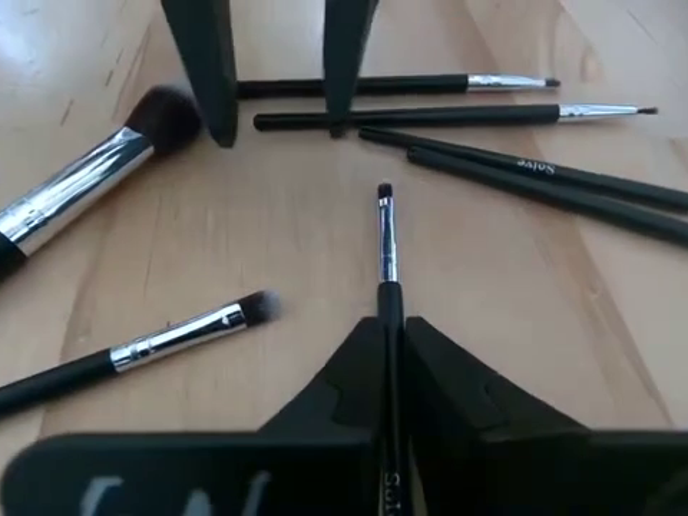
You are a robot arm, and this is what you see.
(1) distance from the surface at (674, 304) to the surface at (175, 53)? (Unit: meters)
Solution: roughly 0.143 m
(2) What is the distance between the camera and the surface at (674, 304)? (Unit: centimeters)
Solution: roughly 9.4 cm
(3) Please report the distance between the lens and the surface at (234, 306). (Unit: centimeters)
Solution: roughly 9.1 cm
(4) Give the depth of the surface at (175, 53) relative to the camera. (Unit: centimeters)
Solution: roughly 13.6 cm
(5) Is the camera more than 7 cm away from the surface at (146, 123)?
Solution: yes
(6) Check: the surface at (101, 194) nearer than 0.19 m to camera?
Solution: yes
